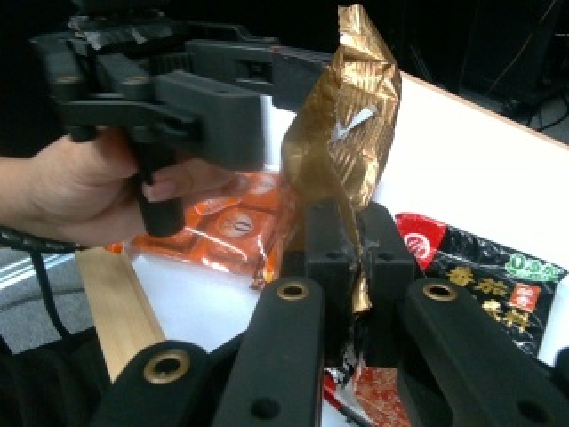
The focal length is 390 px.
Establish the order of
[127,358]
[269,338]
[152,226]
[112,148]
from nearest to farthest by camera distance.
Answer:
[269,338] → [112,148] → [152,226] → [127,358]

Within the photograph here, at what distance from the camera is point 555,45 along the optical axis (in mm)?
1444

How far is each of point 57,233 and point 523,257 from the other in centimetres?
35.8

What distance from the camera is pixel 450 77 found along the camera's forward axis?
4.909ft

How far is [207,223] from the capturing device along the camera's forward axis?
15.91 inches

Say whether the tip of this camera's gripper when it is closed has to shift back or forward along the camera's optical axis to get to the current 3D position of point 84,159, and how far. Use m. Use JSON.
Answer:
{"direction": "forward", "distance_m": 0.082}

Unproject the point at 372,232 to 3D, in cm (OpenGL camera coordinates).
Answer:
(2.0, -0.4, -8.9)

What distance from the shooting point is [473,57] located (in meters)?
1.413

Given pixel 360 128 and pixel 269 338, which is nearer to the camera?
pixel 269 338

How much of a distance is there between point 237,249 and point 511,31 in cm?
143.5

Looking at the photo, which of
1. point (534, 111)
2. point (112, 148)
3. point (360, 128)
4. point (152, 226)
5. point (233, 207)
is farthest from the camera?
point (534, 111)

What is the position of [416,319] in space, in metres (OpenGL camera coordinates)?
(0.024, -0.019, -0.068)

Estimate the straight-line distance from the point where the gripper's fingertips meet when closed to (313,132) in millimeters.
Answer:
31

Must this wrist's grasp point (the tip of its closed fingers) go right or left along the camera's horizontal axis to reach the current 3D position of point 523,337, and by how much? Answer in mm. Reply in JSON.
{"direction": "right", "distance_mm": 161}

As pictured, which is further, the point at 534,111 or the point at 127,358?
the point at 534,111

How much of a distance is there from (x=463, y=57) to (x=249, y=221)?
53.78 inches

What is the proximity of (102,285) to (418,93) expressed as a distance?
0.512m

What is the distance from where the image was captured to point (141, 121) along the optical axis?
0.416ft

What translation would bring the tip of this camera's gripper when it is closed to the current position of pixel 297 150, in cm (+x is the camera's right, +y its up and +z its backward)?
(-1.1, 2.6, -1.0)

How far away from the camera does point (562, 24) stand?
145.7 cm

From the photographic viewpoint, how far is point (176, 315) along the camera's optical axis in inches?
13.96

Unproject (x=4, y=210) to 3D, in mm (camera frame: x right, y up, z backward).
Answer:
(-178, 2, -254)

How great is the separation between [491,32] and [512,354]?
1614 millimetres

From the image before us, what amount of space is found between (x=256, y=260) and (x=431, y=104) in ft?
1.238

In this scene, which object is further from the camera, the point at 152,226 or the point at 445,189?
the point at 445,189

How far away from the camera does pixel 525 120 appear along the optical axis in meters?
1.580

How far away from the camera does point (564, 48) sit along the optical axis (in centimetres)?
147.7
